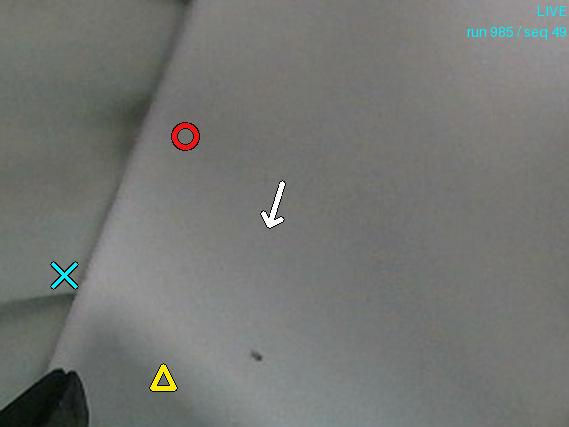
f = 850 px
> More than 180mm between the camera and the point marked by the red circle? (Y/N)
Y
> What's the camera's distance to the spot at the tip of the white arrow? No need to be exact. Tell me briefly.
It's roughly 296mm from the lens.
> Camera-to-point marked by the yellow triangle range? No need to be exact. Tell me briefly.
Roughly 320mm from the viewpoint.
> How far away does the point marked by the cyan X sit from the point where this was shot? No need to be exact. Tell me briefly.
About 334mm.
